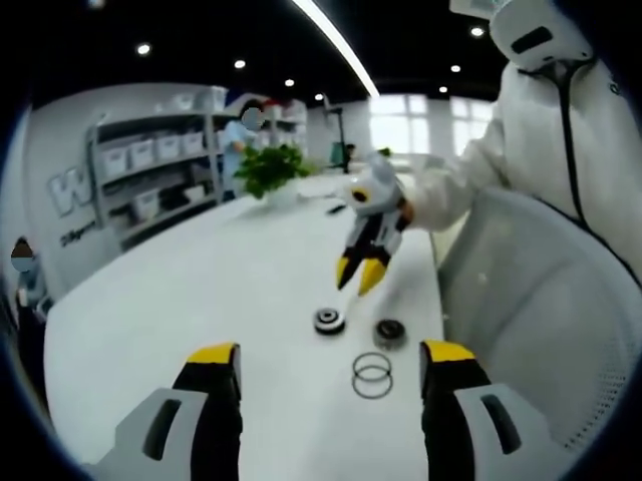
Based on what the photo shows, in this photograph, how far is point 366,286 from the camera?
0.267 m

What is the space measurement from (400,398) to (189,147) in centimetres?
260.3

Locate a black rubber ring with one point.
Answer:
(327, 318)

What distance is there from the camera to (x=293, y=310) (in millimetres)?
319

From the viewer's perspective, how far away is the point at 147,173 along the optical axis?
5.665 ft

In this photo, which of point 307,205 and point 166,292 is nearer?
point 166,292

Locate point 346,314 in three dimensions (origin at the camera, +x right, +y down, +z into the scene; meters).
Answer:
(0.031, 0.101, 0.300)

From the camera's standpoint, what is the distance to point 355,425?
0.485 ft

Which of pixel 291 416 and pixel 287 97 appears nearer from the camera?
pixel 291 416

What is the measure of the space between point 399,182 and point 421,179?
77 mm

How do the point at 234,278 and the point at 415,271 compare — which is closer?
the point at 415,271

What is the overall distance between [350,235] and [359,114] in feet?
16.486

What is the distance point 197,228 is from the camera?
819 mm

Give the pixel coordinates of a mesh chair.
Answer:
(522, 300)

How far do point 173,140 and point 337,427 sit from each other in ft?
8.262

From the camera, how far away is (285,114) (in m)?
3.707

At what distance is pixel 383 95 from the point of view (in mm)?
3912

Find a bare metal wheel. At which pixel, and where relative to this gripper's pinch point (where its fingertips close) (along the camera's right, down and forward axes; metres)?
(388, 333), offset (0.072, 0.048, 0.118)

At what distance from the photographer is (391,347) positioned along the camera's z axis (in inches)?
9.07

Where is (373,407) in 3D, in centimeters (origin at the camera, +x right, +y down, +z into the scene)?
(4.8, 16.2, 16.4)
